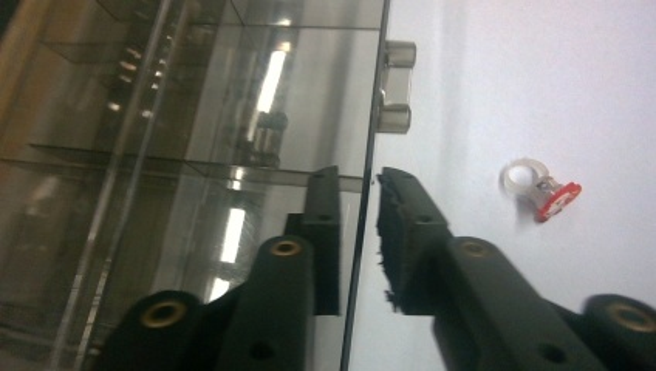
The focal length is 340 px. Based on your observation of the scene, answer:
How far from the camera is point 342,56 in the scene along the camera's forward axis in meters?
0.222

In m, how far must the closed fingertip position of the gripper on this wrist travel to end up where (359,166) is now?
0.089

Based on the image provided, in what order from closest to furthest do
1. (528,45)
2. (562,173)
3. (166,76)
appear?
(562,173) → (528,45) → (166,76)

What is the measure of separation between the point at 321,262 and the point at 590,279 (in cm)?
15.9

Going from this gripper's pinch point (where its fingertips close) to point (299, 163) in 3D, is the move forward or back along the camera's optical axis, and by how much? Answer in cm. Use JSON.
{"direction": "forward", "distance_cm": 9.3}

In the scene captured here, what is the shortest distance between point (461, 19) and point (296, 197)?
0.511ft

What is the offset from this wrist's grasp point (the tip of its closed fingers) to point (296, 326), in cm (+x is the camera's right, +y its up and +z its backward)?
(-1.5, -1.6, 5.9)

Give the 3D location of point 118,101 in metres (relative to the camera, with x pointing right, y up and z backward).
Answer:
(-0.142, 0.057, -0.226)

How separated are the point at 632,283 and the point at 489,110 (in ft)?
0.366

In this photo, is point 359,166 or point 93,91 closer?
point 359,166

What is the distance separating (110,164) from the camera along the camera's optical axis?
0.217 meters

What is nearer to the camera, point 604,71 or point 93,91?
point 604,71

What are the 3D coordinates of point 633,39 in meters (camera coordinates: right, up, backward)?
(0.176, 0.085, -0.193)

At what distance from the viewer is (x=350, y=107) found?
212mm

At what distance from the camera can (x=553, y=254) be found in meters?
0.171

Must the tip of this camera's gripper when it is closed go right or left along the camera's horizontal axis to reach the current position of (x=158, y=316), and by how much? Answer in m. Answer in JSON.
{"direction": "left", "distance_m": 0.039}

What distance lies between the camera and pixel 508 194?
183 mm

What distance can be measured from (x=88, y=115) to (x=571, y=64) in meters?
0.307

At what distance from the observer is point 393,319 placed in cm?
17.6

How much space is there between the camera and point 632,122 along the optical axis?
0.596ft

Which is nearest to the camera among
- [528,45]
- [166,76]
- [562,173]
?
[562,173]

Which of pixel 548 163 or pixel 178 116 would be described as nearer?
pixel 548 163

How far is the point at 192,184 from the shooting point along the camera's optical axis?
0.207 meters

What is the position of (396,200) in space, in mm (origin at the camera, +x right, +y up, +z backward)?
(18, -4, -89)

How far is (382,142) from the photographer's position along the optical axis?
20.2cm

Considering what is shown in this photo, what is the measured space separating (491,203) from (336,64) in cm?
12.8
